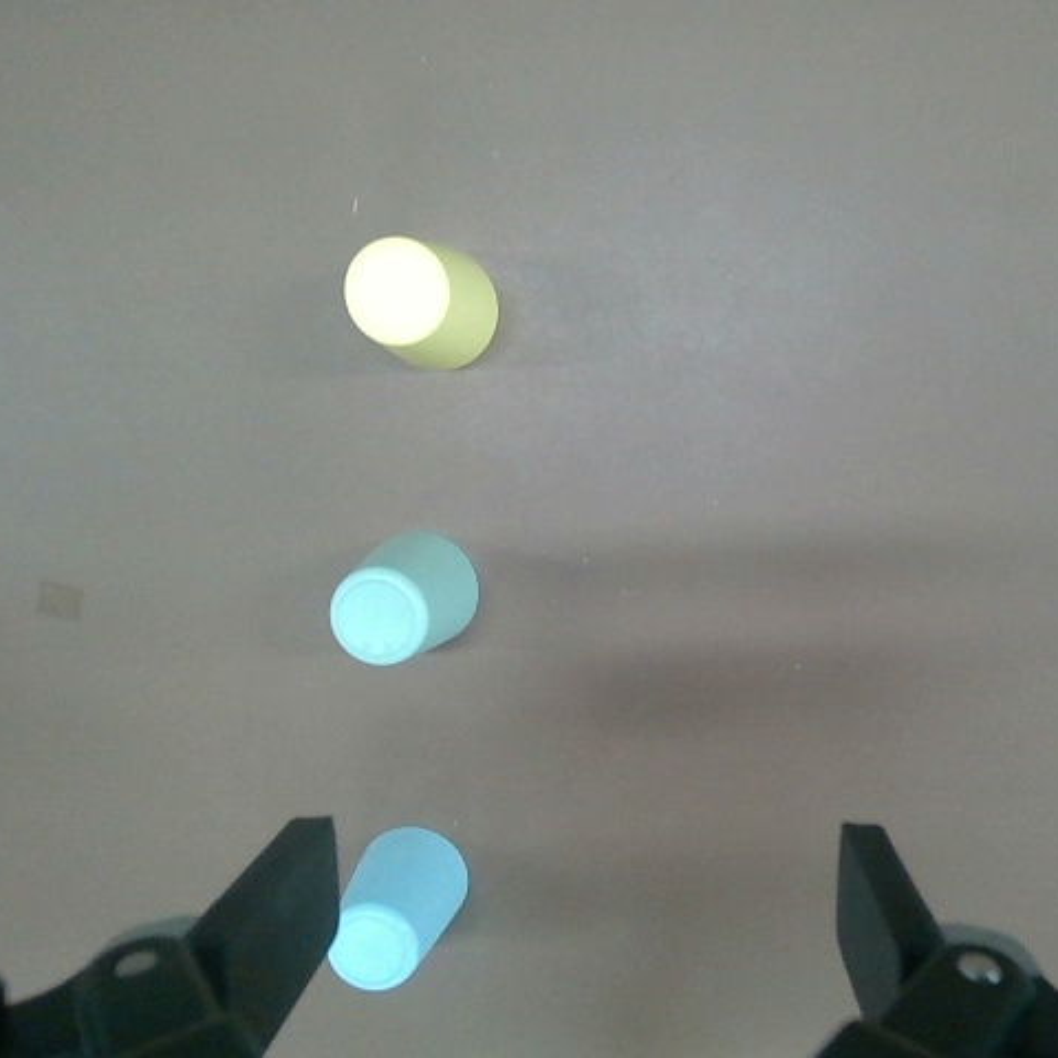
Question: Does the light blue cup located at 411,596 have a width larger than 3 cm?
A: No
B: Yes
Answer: B

